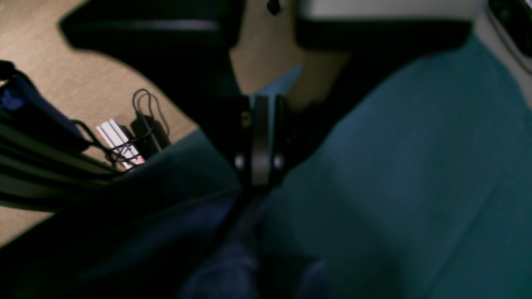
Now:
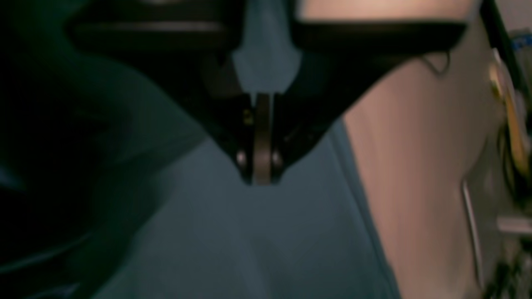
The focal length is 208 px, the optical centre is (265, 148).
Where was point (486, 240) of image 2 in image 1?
out of view
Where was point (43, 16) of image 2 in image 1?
[310, 166]
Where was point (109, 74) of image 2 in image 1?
[379, 198]
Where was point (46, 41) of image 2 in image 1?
[326, 188]
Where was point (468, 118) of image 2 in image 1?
out of view
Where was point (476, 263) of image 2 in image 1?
out of view
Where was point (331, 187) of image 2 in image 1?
out of view
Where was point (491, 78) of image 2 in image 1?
out of view
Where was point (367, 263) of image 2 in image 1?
out of view
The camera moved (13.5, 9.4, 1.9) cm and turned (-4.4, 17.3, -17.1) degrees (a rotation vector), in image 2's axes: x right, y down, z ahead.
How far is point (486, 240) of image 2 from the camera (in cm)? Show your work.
In image 1: out of view, so can't triangulate
Estimated depth ≈ 50.8 cm
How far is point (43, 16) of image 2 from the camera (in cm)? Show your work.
In image 1: (310, 166)
Lens distortion: too large to triangulate
Estimated depth ≈ 14.7 cm
